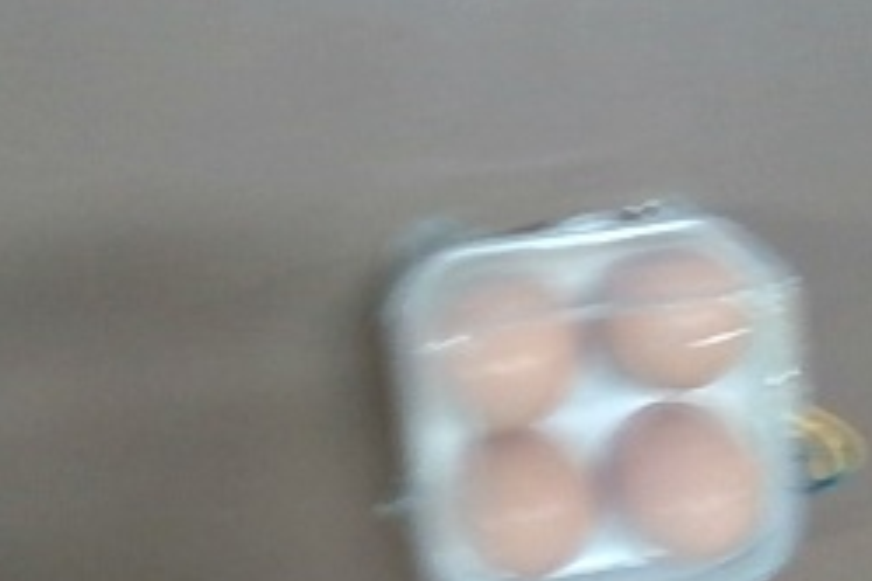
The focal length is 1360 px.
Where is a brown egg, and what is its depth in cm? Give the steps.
Position in the image: (688, 481)
Endpoints: (688, 404), (688, 558)
Size in the image = 558 − 404 = 154 px
Physical size ≈ 4.2 cm
Depth = focal length × physical size / size in the image = 1360 × 4.2 / 154 = 37.1 cm
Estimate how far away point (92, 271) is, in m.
0.383
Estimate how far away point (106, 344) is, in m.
0.389
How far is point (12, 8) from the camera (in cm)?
36.6
